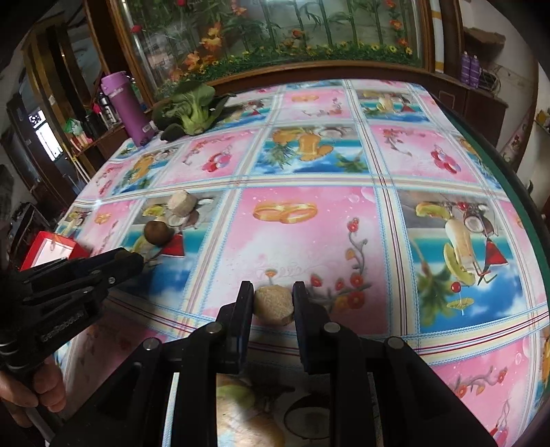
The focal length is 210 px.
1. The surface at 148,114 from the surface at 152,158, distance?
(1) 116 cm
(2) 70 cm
1
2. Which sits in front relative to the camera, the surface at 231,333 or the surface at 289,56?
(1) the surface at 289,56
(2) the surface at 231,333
2
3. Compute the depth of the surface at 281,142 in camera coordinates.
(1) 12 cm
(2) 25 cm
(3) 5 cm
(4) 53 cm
2
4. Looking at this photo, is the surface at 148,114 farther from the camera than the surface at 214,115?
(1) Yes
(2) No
1
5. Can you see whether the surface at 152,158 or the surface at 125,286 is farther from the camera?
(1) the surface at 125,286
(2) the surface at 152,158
2
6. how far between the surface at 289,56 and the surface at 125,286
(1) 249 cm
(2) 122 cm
2
